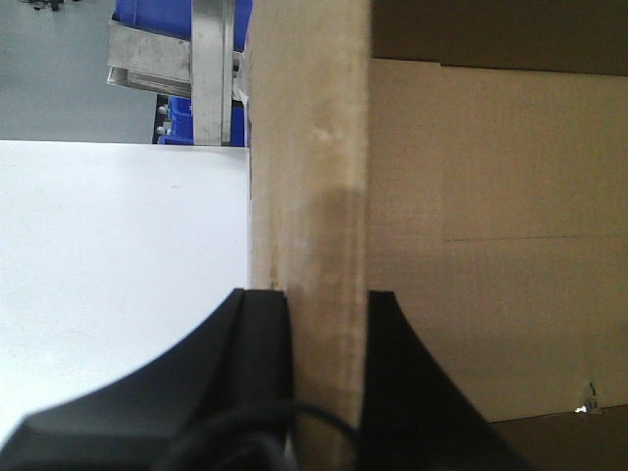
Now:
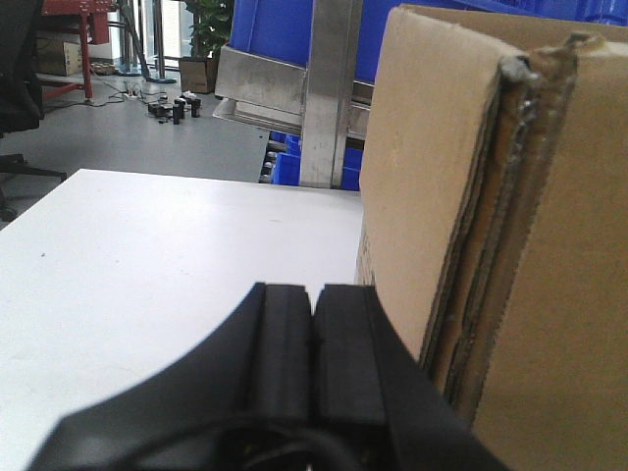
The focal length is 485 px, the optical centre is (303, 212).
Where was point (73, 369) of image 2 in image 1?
[39, 340]
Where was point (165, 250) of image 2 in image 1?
[86, 226]
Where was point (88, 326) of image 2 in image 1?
[41, 304]
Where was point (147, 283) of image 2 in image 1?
[78, 260]
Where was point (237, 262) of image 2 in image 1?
[149, 232]
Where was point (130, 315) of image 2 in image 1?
[71, 290]
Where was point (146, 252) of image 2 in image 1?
[70, 229]
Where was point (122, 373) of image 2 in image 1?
[77, 338]
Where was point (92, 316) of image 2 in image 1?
[41, 295]
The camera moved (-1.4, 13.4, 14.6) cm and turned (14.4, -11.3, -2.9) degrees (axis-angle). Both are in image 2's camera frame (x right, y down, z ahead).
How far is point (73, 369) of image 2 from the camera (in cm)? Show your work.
Same point in image 1: (39, 340)
Lens distortion: small
Without the rotation = (39, 340) rotated by (-14.4, 11.3, 2.9) degrees = (125, 453)
Disparity in y = 453 - 369 = 84 px
Pixels from centre = 453 - 212 = 241 px
Depth = (focal length × move down - pixels from centre × move ahead) / disparity = (485 × 13.4 - 241 × 14.6) / 84 = (6499 - 3518.6) / 84 = 2980.4 / 84 = 35.5 cm
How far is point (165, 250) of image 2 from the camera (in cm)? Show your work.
Same point in image 1: (86, 226)
Lens distortion: small
Without the rotation = (86, 226) rotated by (-14.4, 11.3, 2.9) degrees = (184, 338)
Disparity in y = 338 - 250 = 88 px
Pixels from centre = 338 - 212 = 126 px
Depth = (focal length × move down - pixels from centre × move ahead) / disparity = (485 × 13.4 - 126 × 14.6) / 88 = (6499 - 1839.6) / 88 = 4659.4 / 88 = 52.9 cm
